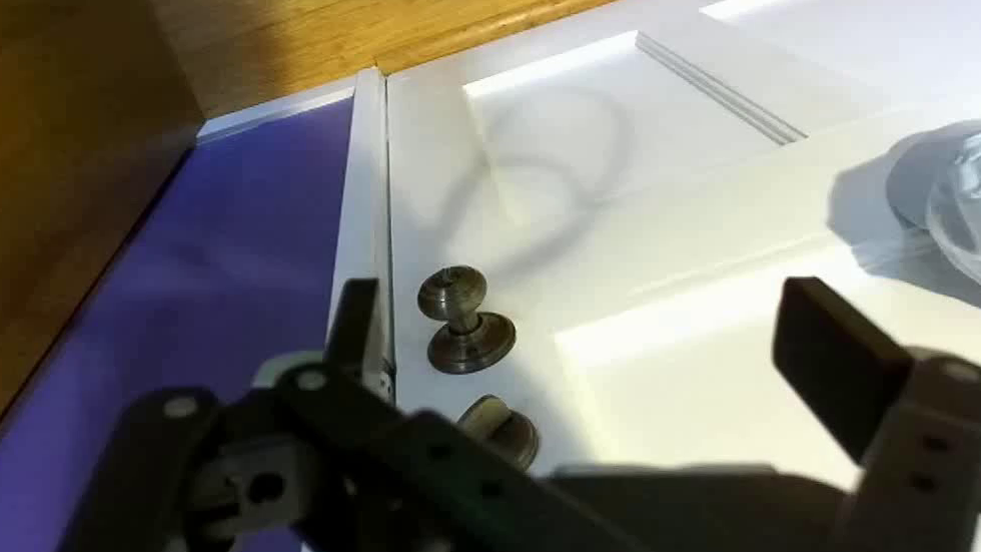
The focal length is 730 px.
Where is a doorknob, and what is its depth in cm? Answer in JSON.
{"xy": [471, 341], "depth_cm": 54.1}
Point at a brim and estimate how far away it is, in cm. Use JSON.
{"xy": [926, 150], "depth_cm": 57.2}
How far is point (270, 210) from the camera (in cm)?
93.1
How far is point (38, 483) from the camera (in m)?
0.574
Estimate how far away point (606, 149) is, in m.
0.826
